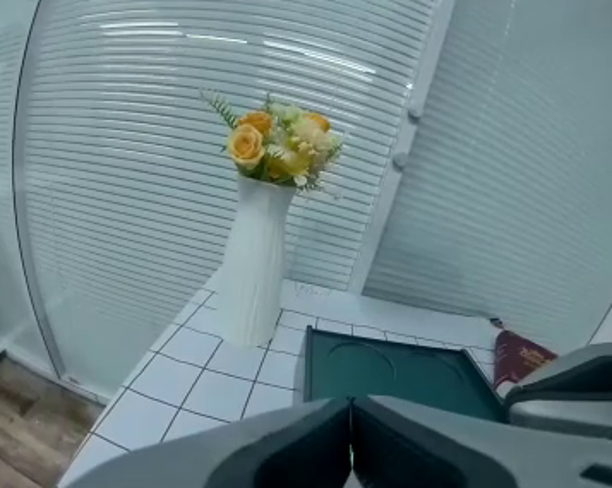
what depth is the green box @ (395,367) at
11.2 inches.
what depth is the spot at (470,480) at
1.4 inches.
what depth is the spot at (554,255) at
22.4 inches.
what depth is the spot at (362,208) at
22.9 inches.
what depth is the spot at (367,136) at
21.1 inches.
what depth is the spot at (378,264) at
24.3 inches.
